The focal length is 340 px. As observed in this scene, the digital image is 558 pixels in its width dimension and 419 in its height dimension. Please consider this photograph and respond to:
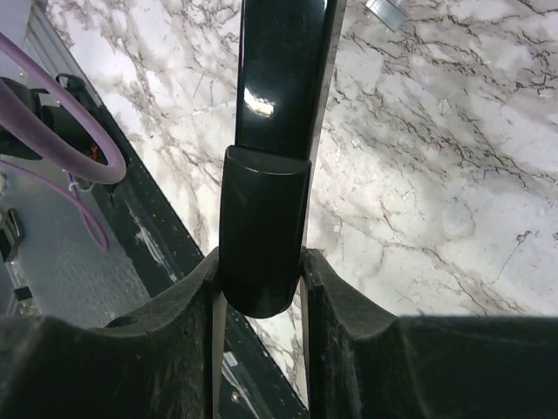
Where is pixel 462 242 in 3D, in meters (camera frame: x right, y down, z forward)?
(0.127, 0.022, 0.238)

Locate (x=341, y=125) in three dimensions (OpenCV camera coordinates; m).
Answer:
(0.050, -0.071, 0.282)

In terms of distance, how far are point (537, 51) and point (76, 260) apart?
675mm

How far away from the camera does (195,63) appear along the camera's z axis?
375mm

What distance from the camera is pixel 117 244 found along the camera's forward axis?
1.669 feet

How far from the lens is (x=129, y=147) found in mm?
467

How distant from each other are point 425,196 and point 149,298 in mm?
384

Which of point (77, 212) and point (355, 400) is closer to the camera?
point (355, 400)

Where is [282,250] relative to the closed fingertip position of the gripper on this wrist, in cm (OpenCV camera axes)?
(0.7, -0.5, -3.5)

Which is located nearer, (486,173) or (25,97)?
(486,173)

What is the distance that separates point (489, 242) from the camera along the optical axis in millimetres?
228

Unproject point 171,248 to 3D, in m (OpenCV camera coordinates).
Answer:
(-0.138, 0.047, 0.432)

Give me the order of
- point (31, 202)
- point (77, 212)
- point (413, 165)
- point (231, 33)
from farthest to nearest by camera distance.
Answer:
1. point (31, 202)
2. point (77, 212)
3. point (231, 33)
4. point (413, 165)

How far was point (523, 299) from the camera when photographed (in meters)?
0.220

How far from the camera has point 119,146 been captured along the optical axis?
484mm

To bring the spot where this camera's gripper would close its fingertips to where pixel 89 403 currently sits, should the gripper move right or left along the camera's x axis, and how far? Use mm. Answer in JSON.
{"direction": "left", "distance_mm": 17}

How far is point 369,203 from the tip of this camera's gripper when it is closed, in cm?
15.0

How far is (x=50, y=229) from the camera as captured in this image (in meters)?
0.652

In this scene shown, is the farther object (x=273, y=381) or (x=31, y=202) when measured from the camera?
(x=31, y=202)

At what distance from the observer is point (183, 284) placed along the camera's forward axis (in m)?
0.101

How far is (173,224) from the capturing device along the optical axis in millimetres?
428

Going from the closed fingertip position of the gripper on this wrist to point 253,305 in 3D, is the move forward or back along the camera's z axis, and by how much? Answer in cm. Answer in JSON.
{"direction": "back", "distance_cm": 2.5}

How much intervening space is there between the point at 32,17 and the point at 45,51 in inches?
2.98

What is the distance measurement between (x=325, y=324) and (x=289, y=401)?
314 millimetres

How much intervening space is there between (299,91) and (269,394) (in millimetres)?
343

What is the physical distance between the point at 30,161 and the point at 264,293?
751mm

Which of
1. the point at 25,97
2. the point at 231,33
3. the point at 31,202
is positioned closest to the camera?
the point at 231,33
